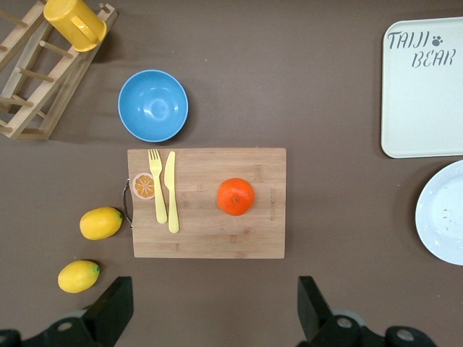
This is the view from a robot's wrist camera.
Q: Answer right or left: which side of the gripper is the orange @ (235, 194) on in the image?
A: right
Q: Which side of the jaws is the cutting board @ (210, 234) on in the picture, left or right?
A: left
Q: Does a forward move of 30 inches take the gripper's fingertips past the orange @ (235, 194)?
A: yes
